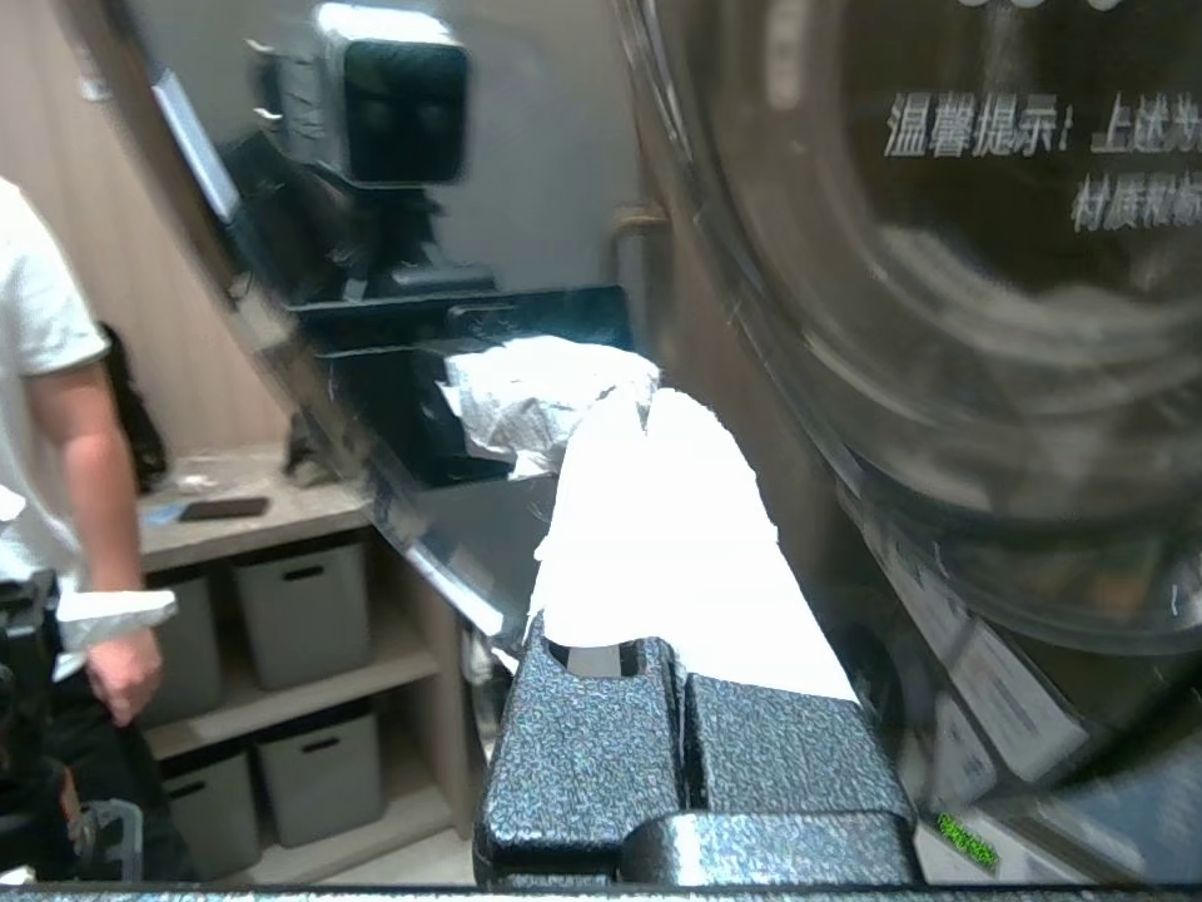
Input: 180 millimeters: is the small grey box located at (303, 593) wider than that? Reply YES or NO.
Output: YES
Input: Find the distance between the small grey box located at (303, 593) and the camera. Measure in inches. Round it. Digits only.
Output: 66
